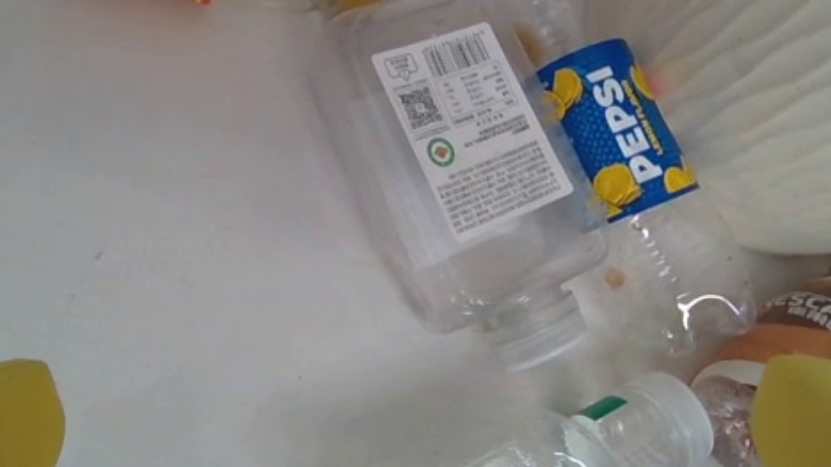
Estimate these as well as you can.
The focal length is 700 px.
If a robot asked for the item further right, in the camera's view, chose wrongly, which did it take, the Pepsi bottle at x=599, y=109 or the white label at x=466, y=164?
the white label
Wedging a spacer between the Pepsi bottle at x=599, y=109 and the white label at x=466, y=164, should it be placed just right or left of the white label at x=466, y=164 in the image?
right
